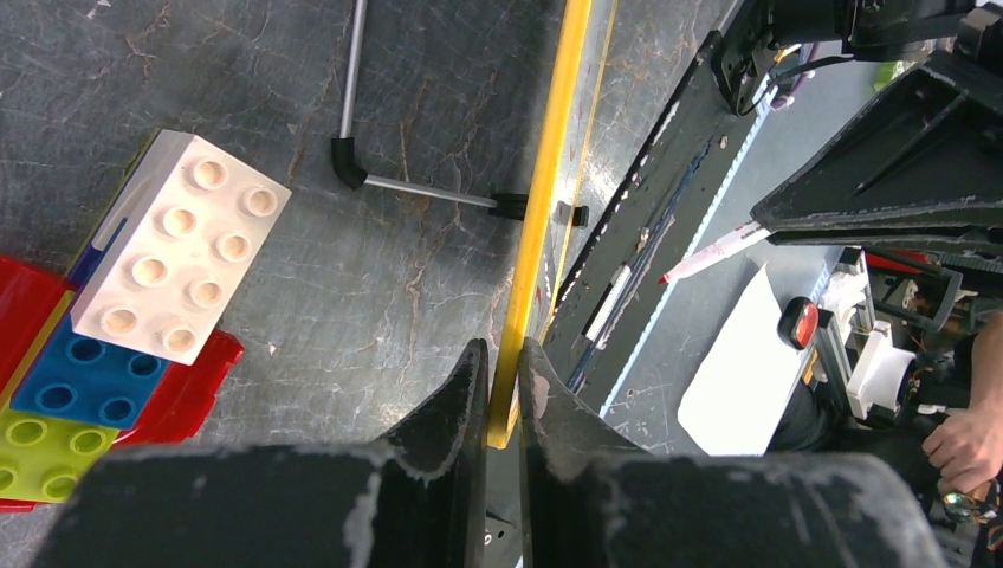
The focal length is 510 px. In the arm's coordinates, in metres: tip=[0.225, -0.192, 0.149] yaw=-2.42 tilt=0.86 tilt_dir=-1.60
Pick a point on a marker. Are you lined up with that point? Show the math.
Marker: pixel (750, 233)
Spot straight below the gripper: (326, 258)
Gap right in the image: about 0.144 m
Gap up in the image: about 0.016 m
Image right, in the arm's axes = (cos(yaw), sin(yaw)) = (cos(-2.42), sin(-2.42)) = (-0.751, -0.661)
Image up, in the arm's axes = (-sin(yaw), cos(yaw)) = (0.661, -0.751)
Move = gap right * image right + gap up * image up = 0.144 * (-0.751, -0.661) + 0.016 * (0.661, -0.751) = (-0.098, -0.107) m
New position = tip + move = (0.225, -0.192) + (-0.098, -0.107) = (0.127, -0.299) m
Length of the move = sqrt((-0.098)^2 + (-0.107)^2) = 0.145 m
Lined up (within 0.02 m)? 0.145 >= 0.02, so no
